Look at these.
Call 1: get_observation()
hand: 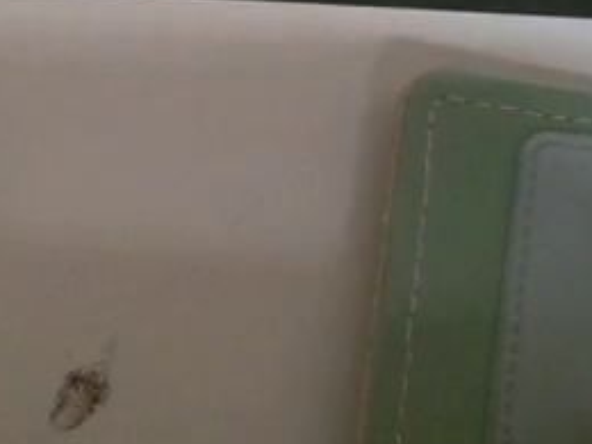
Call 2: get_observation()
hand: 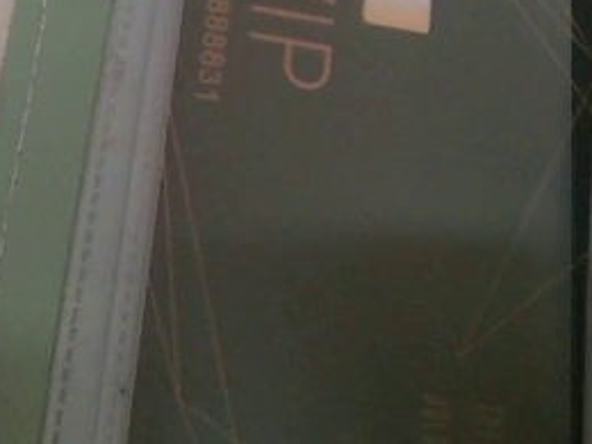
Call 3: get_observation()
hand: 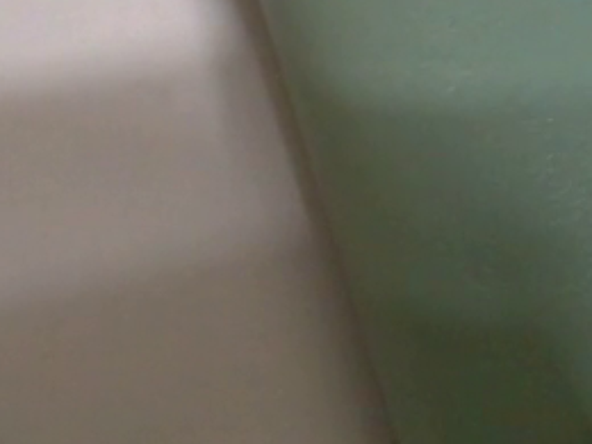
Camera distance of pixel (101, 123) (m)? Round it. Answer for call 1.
0.10

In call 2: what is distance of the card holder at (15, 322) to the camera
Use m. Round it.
0.09

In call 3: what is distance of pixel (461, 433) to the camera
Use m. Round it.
0.11

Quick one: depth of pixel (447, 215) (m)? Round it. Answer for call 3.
0.11

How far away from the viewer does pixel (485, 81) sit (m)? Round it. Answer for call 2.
0.11

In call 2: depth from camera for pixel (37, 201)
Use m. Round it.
0.10

